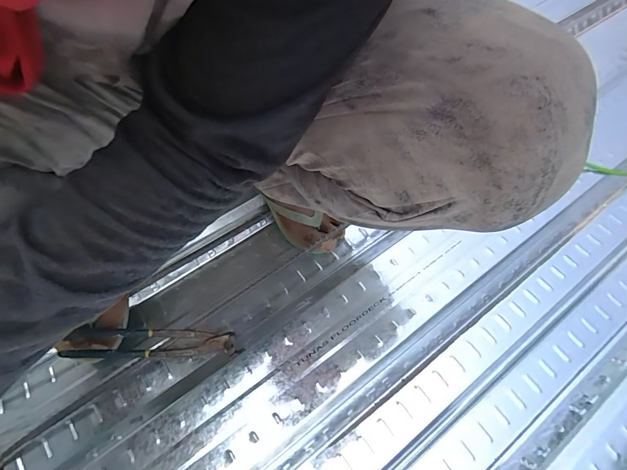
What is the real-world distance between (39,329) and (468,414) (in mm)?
499

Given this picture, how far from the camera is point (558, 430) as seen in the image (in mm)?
459

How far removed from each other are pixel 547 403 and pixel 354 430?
0.271 metres

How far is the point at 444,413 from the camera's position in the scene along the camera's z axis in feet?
1.581

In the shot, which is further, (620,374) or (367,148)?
(620,374)

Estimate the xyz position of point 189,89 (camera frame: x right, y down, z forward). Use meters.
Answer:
(-0.075, -0.088, 0.213)

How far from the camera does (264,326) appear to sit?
55.0 cm

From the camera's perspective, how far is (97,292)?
22.8 cm

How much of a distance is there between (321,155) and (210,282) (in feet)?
1.340

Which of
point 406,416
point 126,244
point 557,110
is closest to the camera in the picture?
point 557,110

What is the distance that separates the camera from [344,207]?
0.972 feet

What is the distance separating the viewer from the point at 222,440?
432 millimetres

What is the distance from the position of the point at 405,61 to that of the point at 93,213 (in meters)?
0.214

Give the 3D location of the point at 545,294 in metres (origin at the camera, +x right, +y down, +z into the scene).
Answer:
(0.369, 0.094, 0.562)

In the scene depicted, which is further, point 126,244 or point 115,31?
point 126,244

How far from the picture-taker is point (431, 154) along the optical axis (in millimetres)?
212

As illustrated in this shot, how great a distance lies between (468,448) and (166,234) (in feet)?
1.546

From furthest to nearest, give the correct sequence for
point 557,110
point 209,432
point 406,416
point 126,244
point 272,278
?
point 272,278
point 406,416
point 209,432
point 126,244
point 557,110

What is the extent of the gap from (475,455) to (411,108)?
469mm

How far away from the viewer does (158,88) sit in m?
0.216

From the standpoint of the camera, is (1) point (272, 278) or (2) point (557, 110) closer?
(2) point (557, 110)

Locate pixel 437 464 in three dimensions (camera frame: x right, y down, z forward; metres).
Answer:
(0.160, 0.297, 0.455)

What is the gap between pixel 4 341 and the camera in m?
0.201
